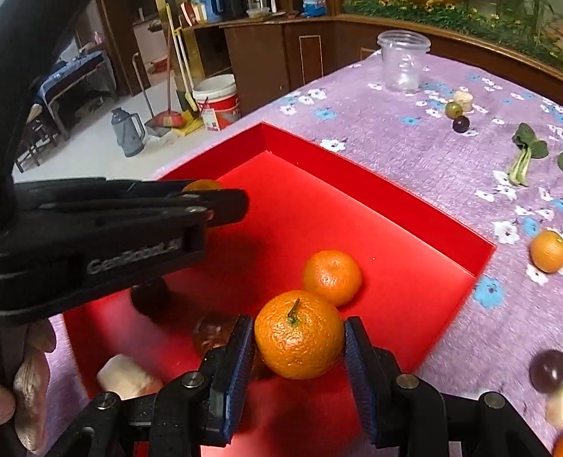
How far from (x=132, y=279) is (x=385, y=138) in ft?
0.956

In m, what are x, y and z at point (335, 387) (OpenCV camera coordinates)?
(0.029, 0.085, 0.142)

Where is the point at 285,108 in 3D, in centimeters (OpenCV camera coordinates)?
(0.4, -15.0, 35.1)

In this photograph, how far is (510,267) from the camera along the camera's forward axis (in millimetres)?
172

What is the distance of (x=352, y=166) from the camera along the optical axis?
0.218 meters

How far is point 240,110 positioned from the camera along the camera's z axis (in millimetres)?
1769

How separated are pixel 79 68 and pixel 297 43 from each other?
9.342ft

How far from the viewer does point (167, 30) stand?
164.8 cm

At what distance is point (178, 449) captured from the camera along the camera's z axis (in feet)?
0.164

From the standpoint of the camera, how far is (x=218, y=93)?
66.24 inches

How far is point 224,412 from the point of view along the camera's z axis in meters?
0.068

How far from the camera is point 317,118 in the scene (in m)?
0.340

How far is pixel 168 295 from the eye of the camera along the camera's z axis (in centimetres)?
19.1

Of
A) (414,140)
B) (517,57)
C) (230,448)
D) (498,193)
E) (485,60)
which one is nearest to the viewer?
(230,448)

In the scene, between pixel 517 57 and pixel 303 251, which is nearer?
pixel 303 251

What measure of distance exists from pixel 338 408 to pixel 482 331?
0.333 feet

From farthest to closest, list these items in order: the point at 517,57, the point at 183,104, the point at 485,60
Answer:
the point at 183,104, the point at 485,60, the point at 517,57

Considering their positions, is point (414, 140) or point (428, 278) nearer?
point (428, 278)

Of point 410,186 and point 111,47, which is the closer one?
point 410,186

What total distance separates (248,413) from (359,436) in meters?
0.061

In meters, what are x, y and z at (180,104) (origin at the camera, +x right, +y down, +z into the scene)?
(-0.819, -1.008, 2.165)

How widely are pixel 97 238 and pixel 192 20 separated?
2023mm

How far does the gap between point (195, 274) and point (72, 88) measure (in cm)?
405.8
